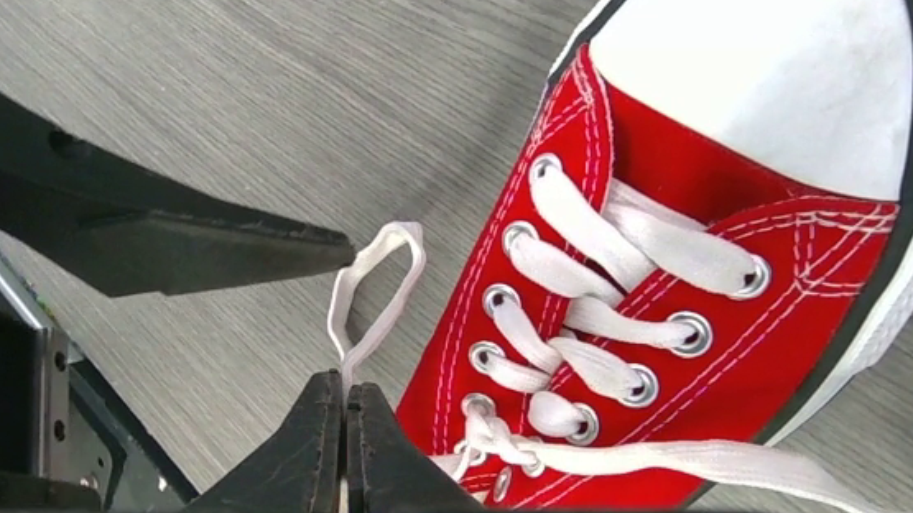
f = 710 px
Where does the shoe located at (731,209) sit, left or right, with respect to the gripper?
right
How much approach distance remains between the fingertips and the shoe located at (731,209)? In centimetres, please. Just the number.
2.3
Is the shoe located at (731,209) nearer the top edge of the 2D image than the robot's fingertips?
yes
